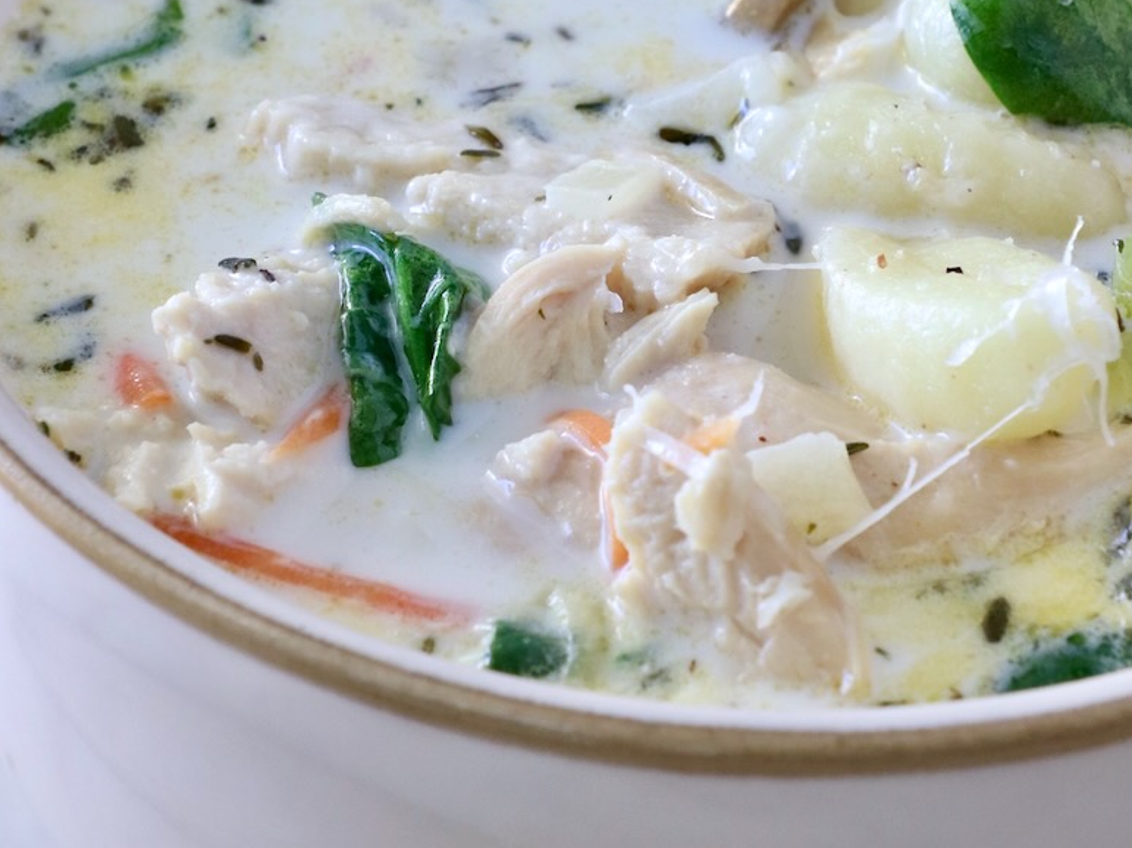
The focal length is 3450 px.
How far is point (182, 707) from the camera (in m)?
0.23
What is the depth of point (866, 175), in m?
0.29
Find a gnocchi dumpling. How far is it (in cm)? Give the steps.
Position in the image: (928, 160)
Endpoints: (736, 129), (1123, 201)
Size in pixels = sqrt((1123 - 736)^2 + (201 - 129)^2) = 394 px
True size ≈ 3.3 cm
Distance = focal length * true size / size in pixels = 3450 * 3.3 / 394 = 28.9 cm
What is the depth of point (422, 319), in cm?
27.2
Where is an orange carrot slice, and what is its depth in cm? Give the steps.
Position in the image: (309, 572)
Endpoints: (147, 521), (472, 618)
Size in pixels = sqrt((472 - 147)^2 + (618 - 521)^2) = 339 px
True size ≈ 2.5 cm
Distance = focal length * true size / size in pixels = 3450 * 2.5 / 339 = 25.4 cm
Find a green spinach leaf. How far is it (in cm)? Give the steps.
Position in the image: (395, 330)
Endpoints: (394, 457), (400, 236)
Size in pixels = sqrt((400 - 394)^2 + (457 - 236)^2) = 221 px
True size ≈ 1.7 cm
Distance = focal length * true size / size in pixels = 3450 * 1.7 / 221 = 26.5 cm
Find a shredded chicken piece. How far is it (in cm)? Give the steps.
Position in the image: (602, 209)
Endpoints: (407, 189), (768, 239)
Size in pixels = sqrt((768 - 407)^2 + (239 - 189)^2) = 364 px
True size ≈ 3.0 cm
Distance = focal length * true size / size in pixels = 3450 * 3.0 / 364 = 28.4 cm
